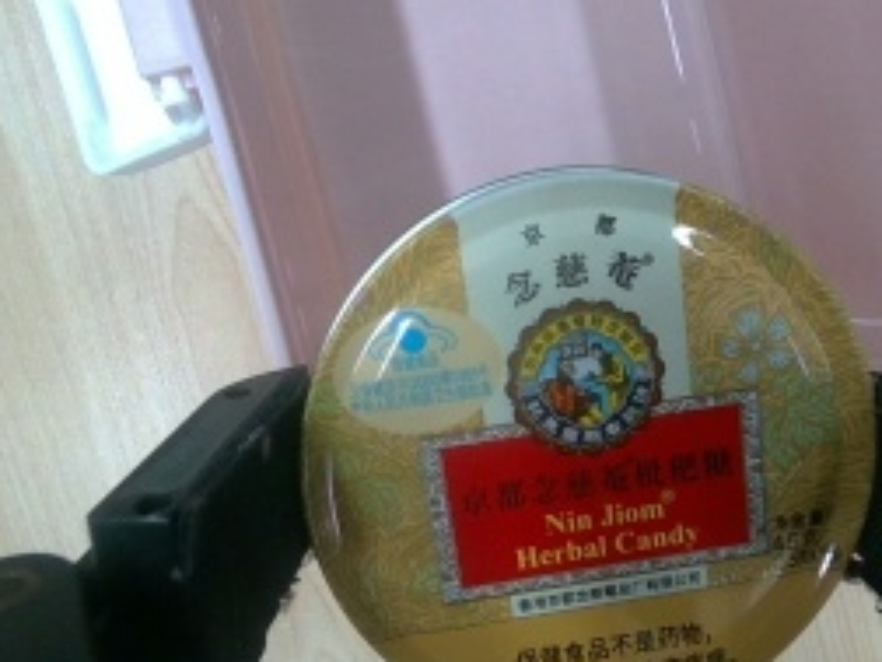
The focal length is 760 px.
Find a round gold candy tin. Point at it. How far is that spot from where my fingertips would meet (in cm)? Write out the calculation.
Where the fingertips would meet: at (563, 429), depth ≈ 11.2 cm
Round gold candy tin: at (589, 425), depth ≈ 8.2 cm
Forward = object depth - fingertip depth = 8.2 - 11.2 = -3.0 cm
Right of the fingertips ≈ 0.1 cm
Down from the fingertips ≈ -0.2 cm
Distance = sqrt(forward^2 + right^2 + down^2) = sqrt((-3.0)^2 + 0.1^2 + (-0.2)^2) = 3.0 cm
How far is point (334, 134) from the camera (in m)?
0.25
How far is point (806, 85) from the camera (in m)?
0.22
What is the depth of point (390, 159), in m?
0.25
